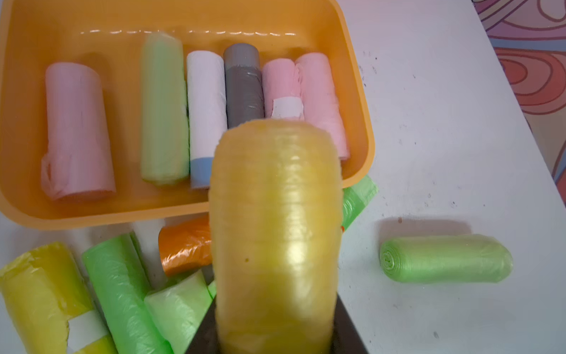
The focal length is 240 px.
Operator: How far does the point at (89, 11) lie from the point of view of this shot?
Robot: 25 cm.
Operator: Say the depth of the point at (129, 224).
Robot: 25 cm.
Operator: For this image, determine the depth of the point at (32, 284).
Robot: 18 cm.
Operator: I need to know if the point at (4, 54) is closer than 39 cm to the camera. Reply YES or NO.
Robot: YES.
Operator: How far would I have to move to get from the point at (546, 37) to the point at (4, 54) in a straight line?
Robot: 77 cm.
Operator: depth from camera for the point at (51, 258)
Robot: 20 cm.
